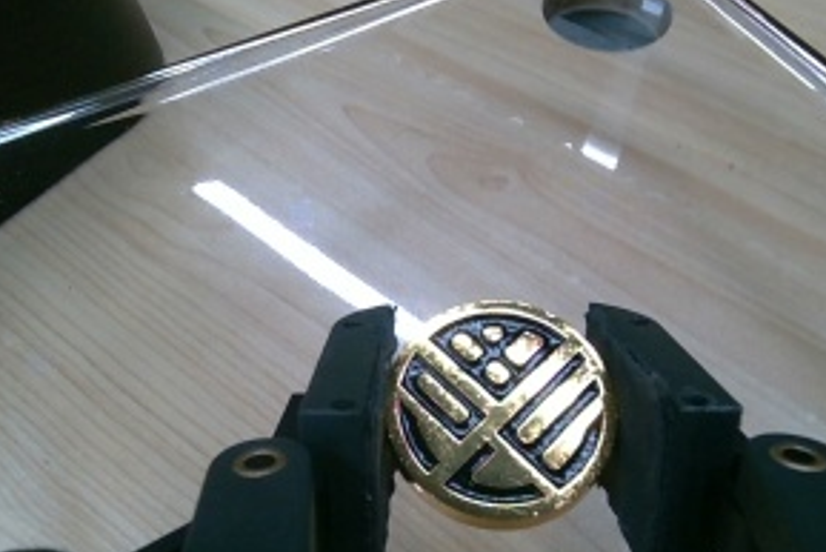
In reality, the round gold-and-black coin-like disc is 28 mm wide.
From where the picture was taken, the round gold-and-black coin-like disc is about 76 mm away.
